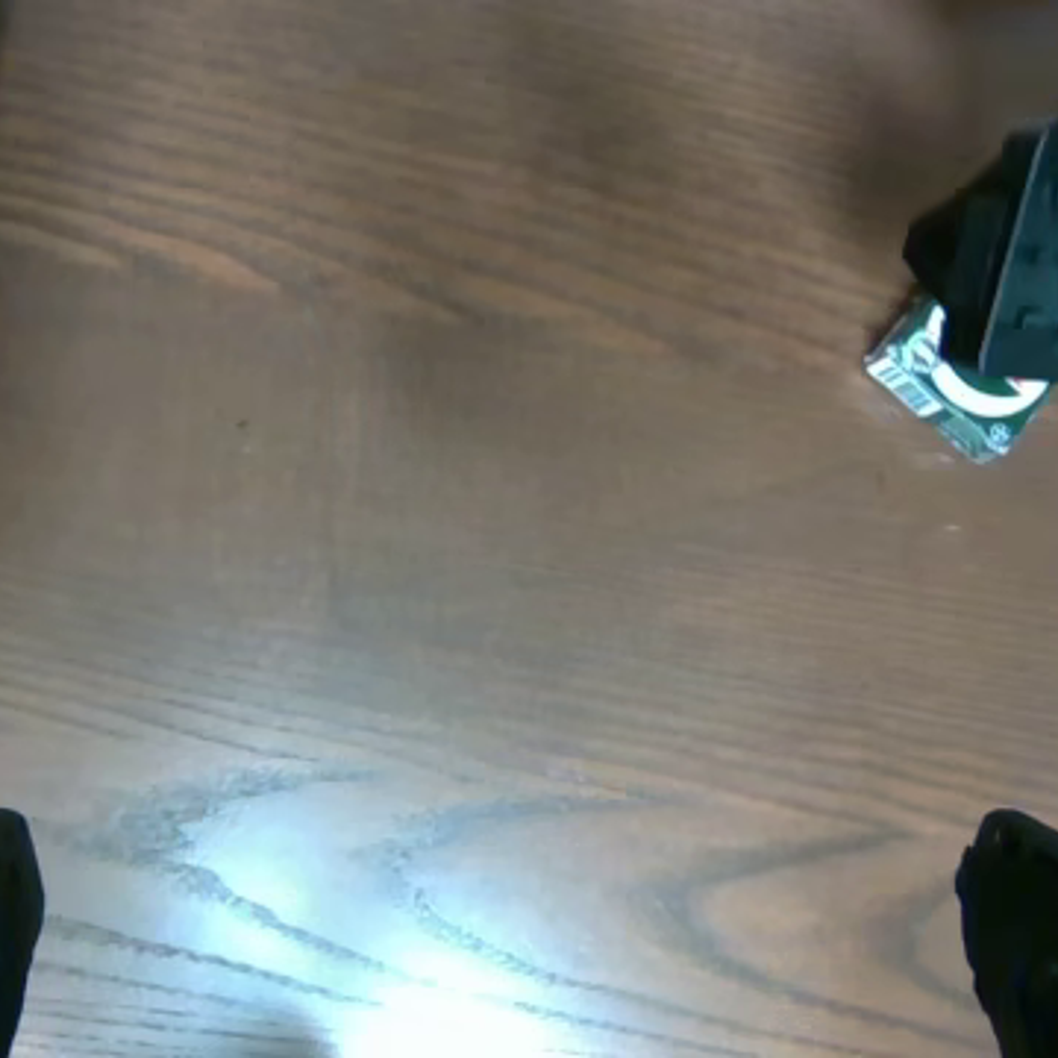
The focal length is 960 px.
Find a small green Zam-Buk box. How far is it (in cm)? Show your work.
Position in the image: (959, 412)
Edge pixels: (893, 329), (1022, 432)
Span in the image = √((1022 − 893)² + (432 − 329)²) = 165 px
Physical span ≈ 6.7 cm
Depth = focal length × physical span ÷ span in the image = 960 × 6.7 ÷ 165 = 39.0 cm
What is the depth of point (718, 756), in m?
0.38
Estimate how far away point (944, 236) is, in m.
0.31
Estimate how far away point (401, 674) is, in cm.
37.4
